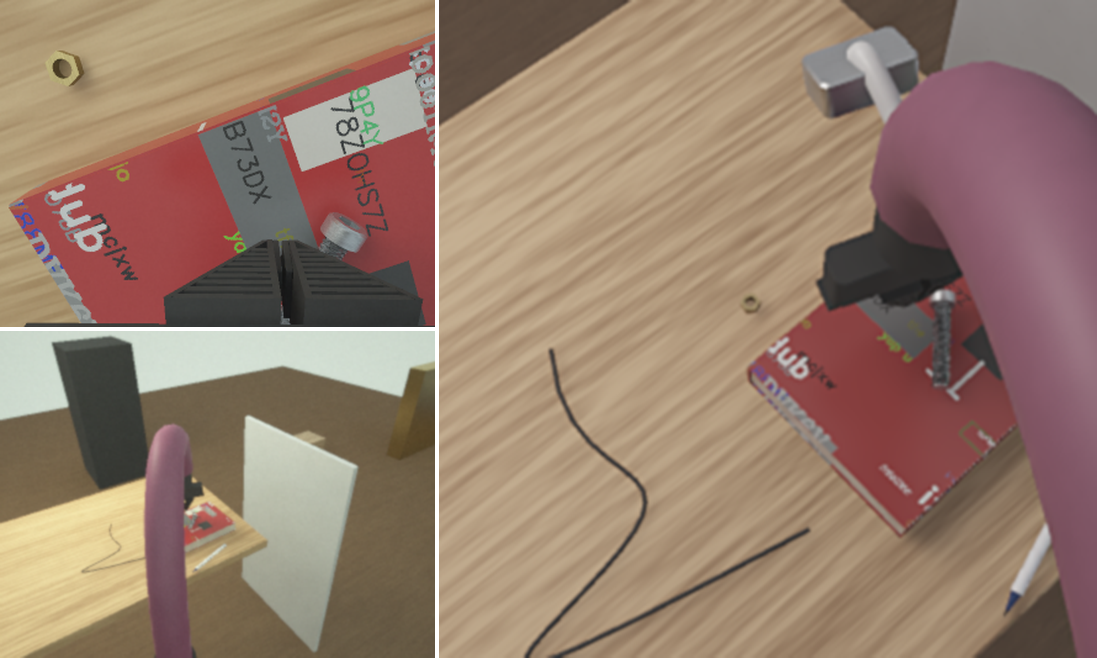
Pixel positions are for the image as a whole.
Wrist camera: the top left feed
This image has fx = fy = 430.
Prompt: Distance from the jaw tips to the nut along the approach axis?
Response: About 6.5 centimeters.

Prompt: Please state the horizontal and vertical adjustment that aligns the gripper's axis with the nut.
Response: Left by 9.5 centimeters and up by 5.8 centimeters.

